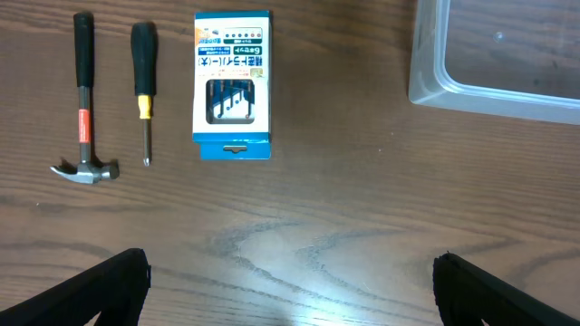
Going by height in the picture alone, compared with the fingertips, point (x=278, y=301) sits lower.
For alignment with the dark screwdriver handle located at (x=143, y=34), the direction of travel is left.
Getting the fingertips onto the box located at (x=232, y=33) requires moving 5.9 centimetres left, 6.0 centimetres up and 24.9 centimetres forward.
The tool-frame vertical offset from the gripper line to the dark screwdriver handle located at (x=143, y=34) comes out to 5.8 centimetres up.
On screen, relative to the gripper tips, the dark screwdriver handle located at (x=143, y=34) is higher.
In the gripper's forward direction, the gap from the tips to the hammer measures 19.9 centimetres.
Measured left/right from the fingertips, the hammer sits 21.3 centimetres left.
